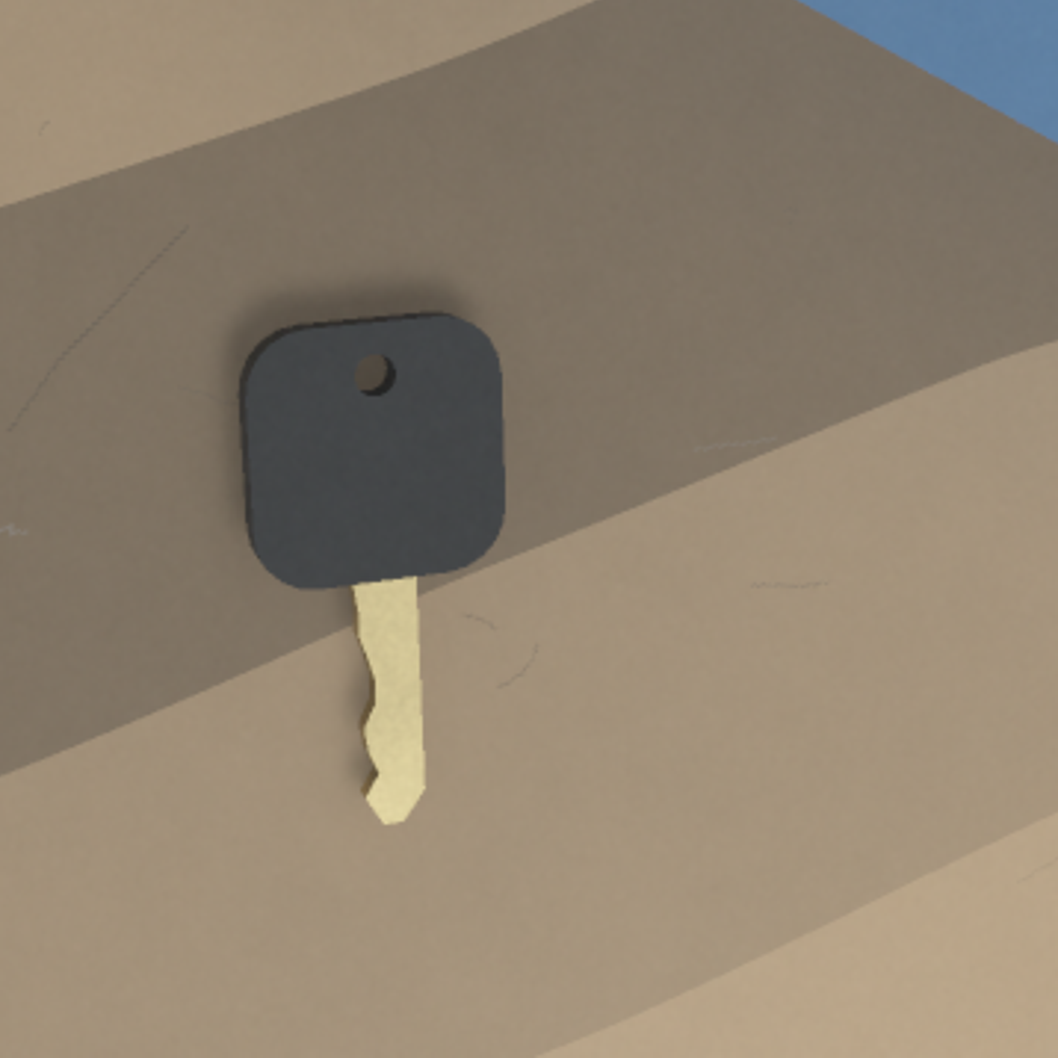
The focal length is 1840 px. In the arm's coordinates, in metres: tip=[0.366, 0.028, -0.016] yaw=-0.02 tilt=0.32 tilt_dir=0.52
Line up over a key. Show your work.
Key: at (376, 492)
Going straight down, the gripper lands at: (288, 674)
Error right in the picture ≈ 0.008 m
Error up in the picture ≈ 0.018 m
Picture right, in the arm's axes = (cos(yaw), sin(yaw)) = (cos(-0.02), sin(-0.02)) = (1.000, -0.020)
Picture up, in the arm's axes = (-sin(yaw), cos(yaw)) = (0.020, 1.000)
Move = error right × picture right + error up × picture up = 0.008 × (1.000, -0.020) + 0.018 × (0.020, 1.000) = (0.008, 0.018) m
New position = tip + move = (0.366, 0.028) + (0.008, 0.018) = (0.374, 0.046) m
Distance to move = √(0.008² + 0.018²) = 0.01970 m
Lined up to begin with (within 0.02 m)? 0.01970 < 0.02, so yes
